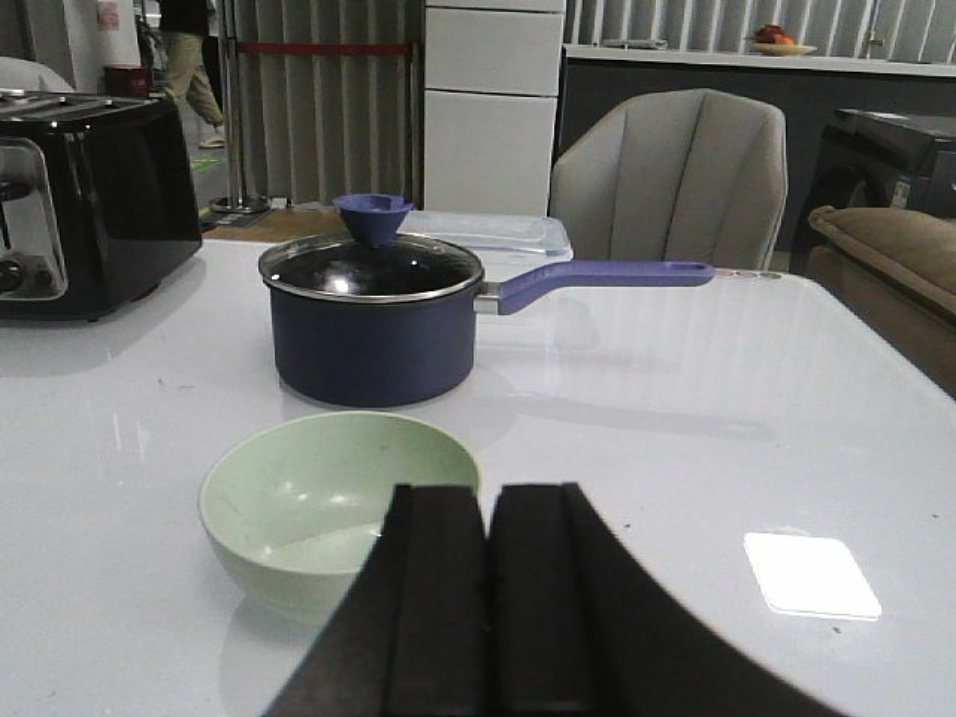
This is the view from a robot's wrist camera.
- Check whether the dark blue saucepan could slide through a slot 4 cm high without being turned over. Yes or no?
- No
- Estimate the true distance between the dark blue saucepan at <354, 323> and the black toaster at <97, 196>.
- The dark blue saucepan at <354, 323> and the black toaster at <97, 196> are 28.9 cm apart.
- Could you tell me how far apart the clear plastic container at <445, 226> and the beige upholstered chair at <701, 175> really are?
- The estimated distance from the beige upholstered chair at <701, 175> to the clear plastic container at <445, 226> is 97.6 cm.
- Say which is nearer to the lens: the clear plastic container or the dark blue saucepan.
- Between the clear plastic container and the dark blue saucepan, the one that comes first in depth is the dark blue saucepan.
